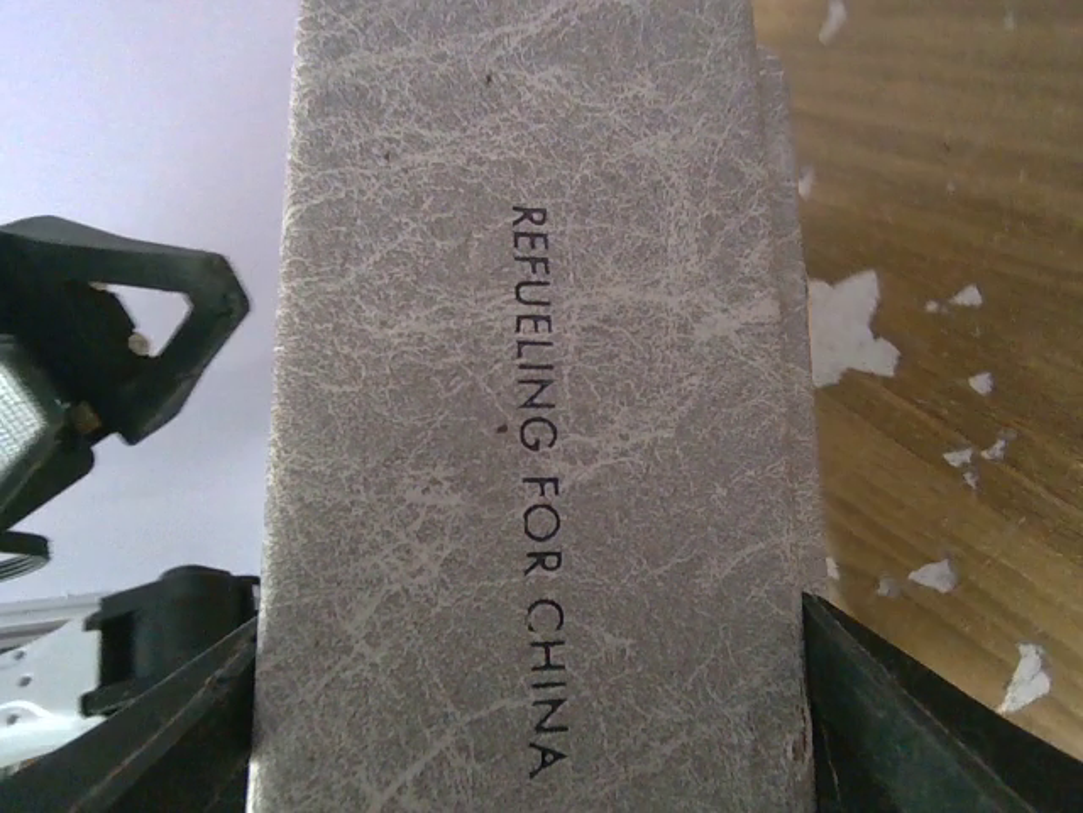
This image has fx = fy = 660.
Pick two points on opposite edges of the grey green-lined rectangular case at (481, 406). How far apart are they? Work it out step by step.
Physical size: about 6.8 cm
Edge pixels: (274, 406), (809, 406)
Size in the image = 809 - 274 = 535 px
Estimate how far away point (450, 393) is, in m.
0.08
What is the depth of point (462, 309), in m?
0.08
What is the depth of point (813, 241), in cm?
16.8
